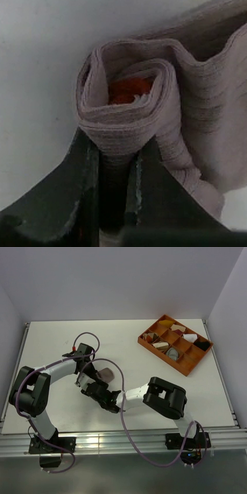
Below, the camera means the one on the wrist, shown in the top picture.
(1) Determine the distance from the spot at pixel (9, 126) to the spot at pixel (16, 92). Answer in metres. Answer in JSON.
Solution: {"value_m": 0.014}
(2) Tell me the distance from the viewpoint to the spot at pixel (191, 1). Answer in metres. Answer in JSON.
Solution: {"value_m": 0.147}
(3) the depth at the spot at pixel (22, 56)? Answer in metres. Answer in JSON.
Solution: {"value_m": 0.143}
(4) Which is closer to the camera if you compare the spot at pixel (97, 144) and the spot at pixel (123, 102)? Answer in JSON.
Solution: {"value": "spot at pixel (97, 144)"}
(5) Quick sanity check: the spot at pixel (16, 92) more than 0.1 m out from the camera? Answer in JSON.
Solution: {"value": true}
